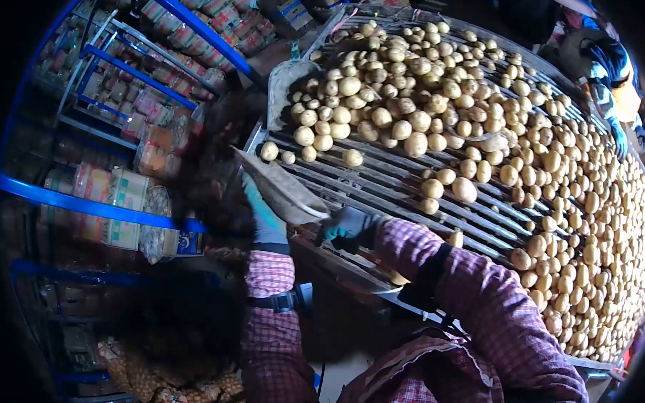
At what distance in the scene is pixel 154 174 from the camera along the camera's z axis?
128.7 centimetres

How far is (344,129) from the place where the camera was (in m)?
0.581

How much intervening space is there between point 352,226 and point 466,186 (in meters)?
0.304

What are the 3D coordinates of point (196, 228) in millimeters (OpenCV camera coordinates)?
(-666, 131, 1019)

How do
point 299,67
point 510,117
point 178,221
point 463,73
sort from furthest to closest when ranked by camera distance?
point 178,221 → point 299,67 → point 463,73 → point 510,117

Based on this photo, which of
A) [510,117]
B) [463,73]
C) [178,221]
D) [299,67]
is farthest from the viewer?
[178,221]

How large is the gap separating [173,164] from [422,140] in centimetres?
178.5

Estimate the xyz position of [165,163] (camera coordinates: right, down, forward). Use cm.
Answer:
(-126.8, -32.3, 143.5)

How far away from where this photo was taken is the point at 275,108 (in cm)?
64.3

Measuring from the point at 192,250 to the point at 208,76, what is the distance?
2072 millimetres

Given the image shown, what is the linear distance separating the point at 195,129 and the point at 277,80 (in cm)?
137.8

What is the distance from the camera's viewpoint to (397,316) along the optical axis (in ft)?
3.705

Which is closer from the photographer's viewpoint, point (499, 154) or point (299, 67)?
point (499, 154)

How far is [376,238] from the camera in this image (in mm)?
373

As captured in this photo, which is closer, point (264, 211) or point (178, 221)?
point (264, 211)

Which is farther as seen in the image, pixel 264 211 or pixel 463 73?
pixel 463 73

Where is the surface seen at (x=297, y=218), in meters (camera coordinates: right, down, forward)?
(-0.047, 0.031, 0.412)

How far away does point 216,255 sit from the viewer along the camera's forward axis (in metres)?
1.323

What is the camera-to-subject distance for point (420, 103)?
0.474 m

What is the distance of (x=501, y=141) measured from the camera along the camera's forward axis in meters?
0.387

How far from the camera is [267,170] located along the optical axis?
53.9 cm

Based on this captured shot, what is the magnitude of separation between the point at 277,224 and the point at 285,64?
1.676 ft

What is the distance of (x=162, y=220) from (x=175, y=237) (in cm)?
10.5
